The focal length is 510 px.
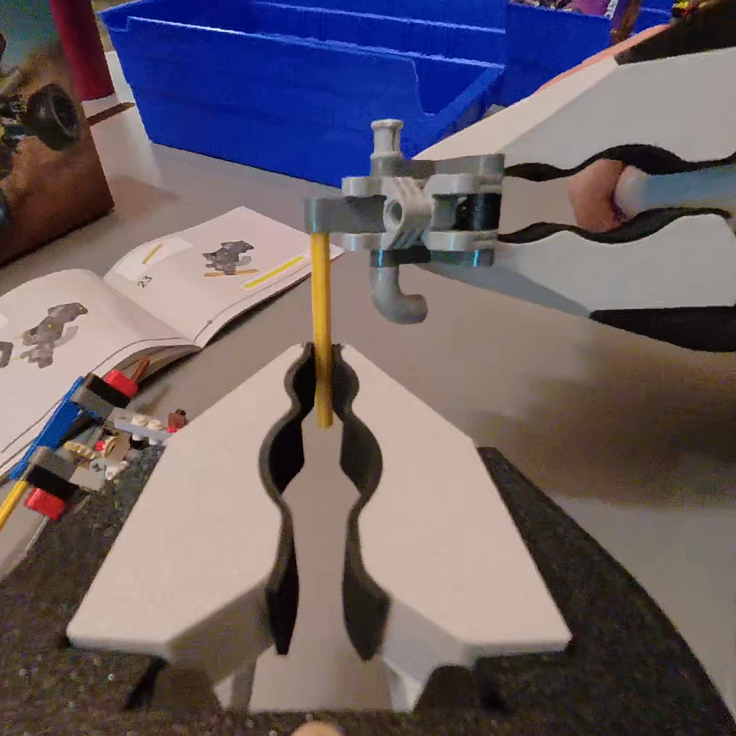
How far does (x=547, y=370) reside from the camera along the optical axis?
0.962 feet

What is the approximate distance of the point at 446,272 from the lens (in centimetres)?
14.9

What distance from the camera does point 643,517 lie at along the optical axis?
229 mm

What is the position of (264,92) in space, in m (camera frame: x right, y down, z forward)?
(-0.082, -0.210, 0.406)

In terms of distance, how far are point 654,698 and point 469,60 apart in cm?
56.8

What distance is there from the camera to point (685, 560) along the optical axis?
216 mm

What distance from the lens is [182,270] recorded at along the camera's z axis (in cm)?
33.0

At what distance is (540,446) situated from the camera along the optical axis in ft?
0.833

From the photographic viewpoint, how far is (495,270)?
146 millimetres

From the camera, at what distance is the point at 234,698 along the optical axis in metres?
0.155

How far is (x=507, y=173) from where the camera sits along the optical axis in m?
0.142

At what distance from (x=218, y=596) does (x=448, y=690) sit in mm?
31

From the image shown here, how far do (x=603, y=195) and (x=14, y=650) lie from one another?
0.218 meters

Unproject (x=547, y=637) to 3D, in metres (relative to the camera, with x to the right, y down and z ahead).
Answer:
(0.022, 0.034, 0.065)

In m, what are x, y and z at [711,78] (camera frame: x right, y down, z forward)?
(0.083, -0.070, 0.140)
